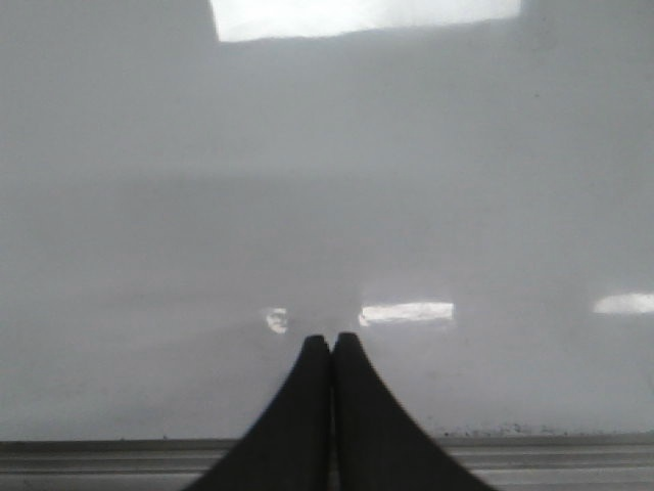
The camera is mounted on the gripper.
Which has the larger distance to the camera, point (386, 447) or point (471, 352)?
Point (471, 352)

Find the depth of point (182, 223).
6.2 inches

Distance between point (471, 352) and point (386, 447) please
3.6 inches

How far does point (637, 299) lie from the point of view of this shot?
6.1 inches

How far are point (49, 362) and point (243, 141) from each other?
3.6 inches

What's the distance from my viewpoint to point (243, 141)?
6.3 inches

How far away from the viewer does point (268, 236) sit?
6.2 inches

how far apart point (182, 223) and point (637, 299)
5.6 inches

